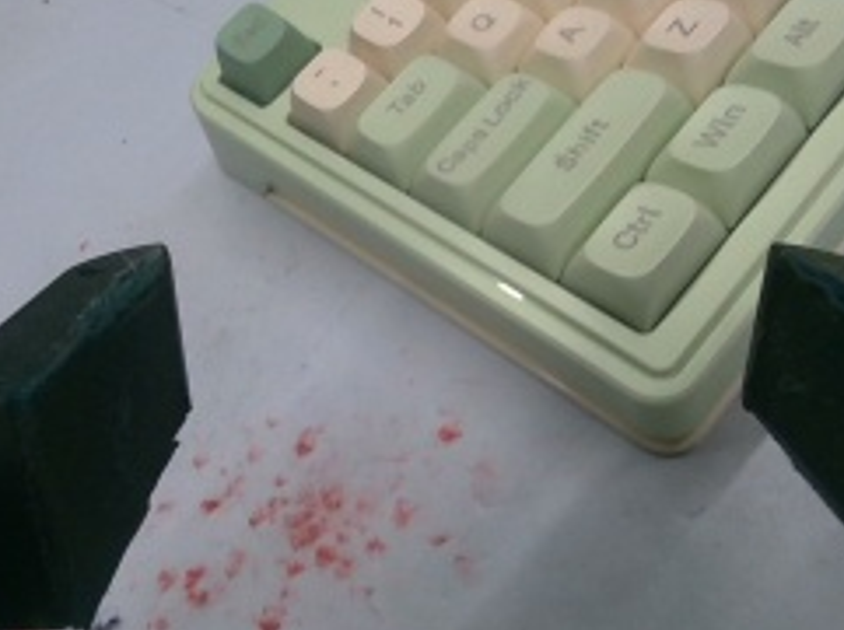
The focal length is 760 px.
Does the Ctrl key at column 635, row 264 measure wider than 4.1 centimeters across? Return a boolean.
False
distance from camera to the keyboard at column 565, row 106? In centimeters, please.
Roughly 14.3 centimeters
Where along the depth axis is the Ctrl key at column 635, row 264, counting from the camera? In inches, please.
Roughly 4.7 inches
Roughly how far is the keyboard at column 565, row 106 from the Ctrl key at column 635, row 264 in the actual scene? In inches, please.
Roughly 1.6 inches
